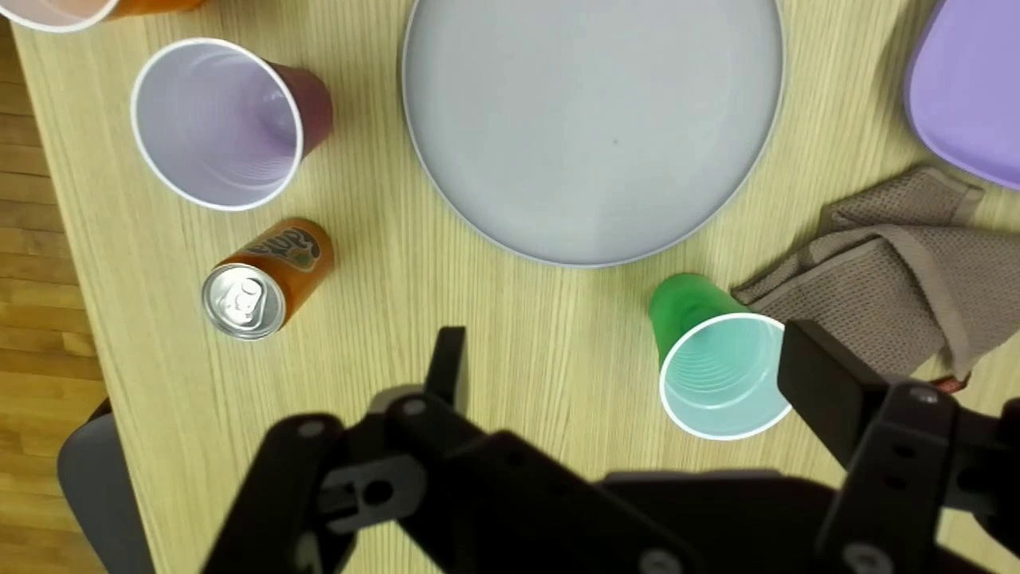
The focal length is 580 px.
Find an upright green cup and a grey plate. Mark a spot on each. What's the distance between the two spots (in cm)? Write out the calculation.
Upright green cup: pixel (678, 319), depth: about 39.6 cm
Grey plate: pixel (593, 135), depth: about 43.0 cm
Gap in the image plane: about 14.4 cm
Depth gap = 43.0 - 39.6 = 3.4 cm
Straight-line distance = sqrt(gap in the image plane^2 + depth gap^2) = sqrt(14.4^2 + 3.4^2) = 14.8 cm
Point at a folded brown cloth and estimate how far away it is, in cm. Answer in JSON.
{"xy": [868, 287], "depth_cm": 44.7}
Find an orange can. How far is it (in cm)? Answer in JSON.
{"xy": [295, 263], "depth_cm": 40.0}
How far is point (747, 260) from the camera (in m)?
0.464
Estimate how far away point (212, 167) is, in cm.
35.2
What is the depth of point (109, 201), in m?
0.457
